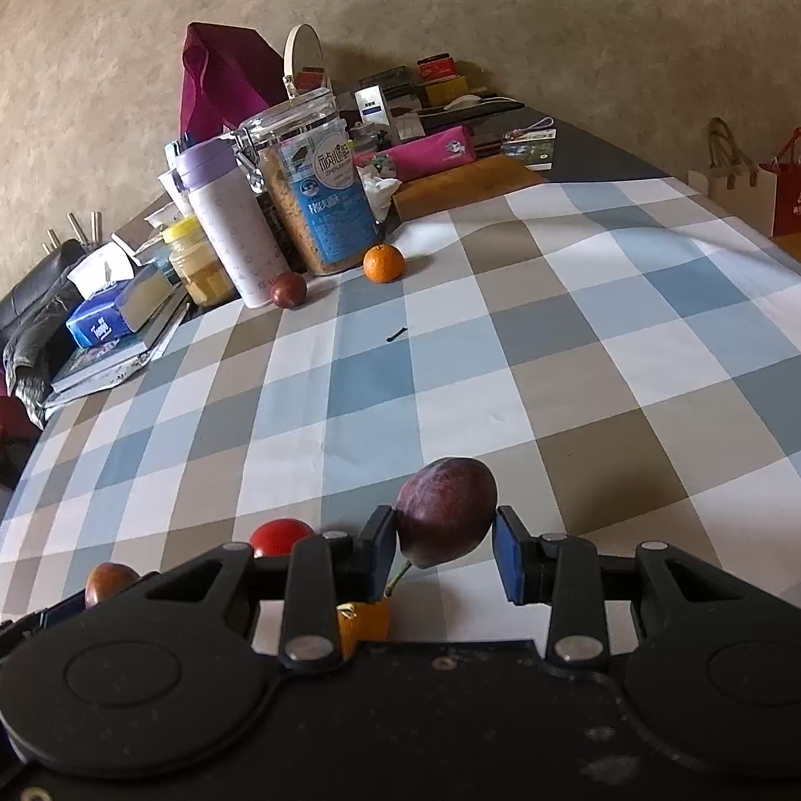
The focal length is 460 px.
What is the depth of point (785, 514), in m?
0.17
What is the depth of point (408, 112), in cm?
113.2
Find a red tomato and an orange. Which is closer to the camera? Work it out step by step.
Red tomato: at (272, 538), depth ≈ 21.1 cm
Orange: at (381, 262), depth ≈ 40.0 cm
Depths: 21.1 < 40.0
Closer: red tomato
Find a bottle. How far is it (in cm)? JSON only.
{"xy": [220, 196], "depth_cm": 37.6}
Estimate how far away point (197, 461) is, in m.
0.31
